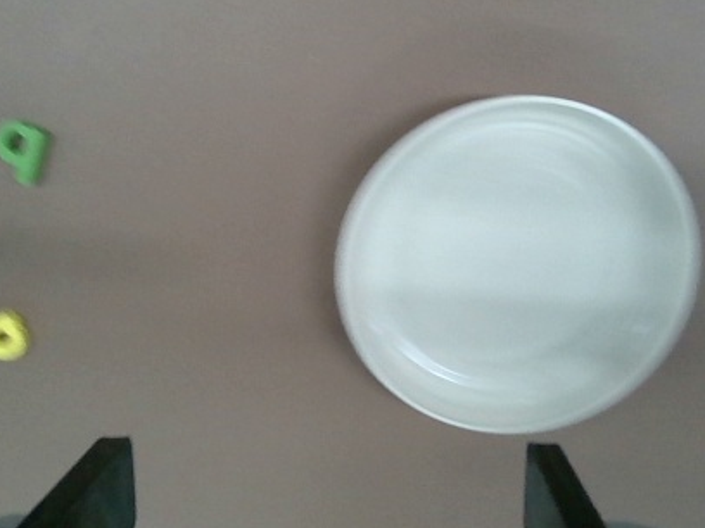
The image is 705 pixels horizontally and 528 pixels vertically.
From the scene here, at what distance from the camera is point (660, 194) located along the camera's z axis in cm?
35.7

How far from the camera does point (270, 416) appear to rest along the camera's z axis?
427 millimetres

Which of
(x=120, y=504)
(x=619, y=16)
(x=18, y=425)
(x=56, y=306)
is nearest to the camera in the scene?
(x=120, y=504)

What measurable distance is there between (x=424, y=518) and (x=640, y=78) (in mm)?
306

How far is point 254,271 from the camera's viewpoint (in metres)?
0.395

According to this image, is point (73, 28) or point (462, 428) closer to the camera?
point (73, 28)

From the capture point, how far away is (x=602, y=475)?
43.7 cm

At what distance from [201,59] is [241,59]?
21 mm

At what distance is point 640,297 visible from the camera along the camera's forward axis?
1.262ft

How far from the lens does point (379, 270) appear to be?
38.2 cm

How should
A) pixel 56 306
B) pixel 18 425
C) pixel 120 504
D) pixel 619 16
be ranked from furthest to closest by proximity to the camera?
pixel 18 425 > pixel 56 306 > pixel 619 16 > pixel 120 504

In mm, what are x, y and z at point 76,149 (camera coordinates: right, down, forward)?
(-153, -64, 372)

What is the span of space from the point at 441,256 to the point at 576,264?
0.260 feet

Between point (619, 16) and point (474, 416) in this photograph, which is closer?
point (619, 16)

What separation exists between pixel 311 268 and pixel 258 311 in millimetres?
42

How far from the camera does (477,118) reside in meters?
0.348

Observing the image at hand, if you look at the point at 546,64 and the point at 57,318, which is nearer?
the point at 546,64

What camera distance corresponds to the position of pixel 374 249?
37.7 centimetres

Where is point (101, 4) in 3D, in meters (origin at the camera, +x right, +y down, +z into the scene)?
(-0.132, -0.137, 0.346)

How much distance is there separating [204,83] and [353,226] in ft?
0.367

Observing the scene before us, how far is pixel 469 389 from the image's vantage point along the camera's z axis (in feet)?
1.335

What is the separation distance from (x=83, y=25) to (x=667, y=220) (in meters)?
0.334

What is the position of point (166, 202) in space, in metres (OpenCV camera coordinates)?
(-0.105, -0.035, 0.382)
